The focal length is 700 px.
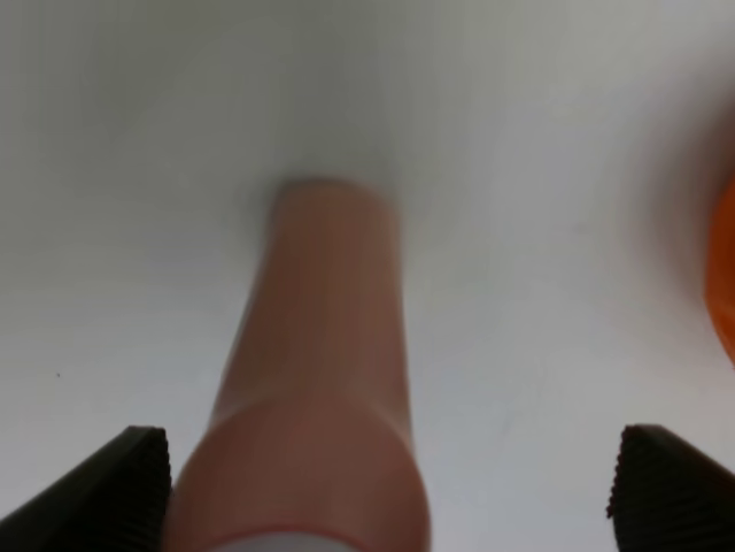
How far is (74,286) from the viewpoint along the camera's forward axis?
16.1cm

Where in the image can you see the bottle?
(316, 381)

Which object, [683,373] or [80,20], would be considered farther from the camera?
[683,373]

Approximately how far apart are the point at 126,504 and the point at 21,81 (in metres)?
0.09

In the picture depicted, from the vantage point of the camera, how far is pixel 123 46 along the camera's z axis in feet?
0.45

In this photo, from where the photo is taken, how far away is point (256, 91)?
0.466 feet

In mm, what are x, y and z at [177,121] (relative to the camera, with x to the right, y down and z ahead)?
(-39, -31, 145)

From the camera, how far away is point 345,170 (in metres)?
0.15

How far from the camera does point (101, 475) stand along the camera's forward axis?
3.65 inches

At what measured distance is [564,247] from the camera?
0.16 metres

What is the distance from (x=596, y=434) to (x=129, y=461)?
12.5 centimetres

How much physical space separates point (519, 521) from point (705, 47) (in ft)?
0.42

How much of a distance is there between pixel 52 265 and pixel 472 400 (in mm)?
104

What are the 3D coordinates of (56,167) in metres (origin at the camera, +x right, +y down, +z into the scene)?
(-0.065, -0.022, 0.149)

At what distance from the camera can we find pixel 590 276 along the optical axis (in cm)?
16.1

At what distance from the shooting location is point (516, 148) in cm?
14.8

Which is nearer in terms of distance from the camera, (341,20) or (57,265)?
(341,20)

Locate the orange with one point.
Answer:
(726, 277)
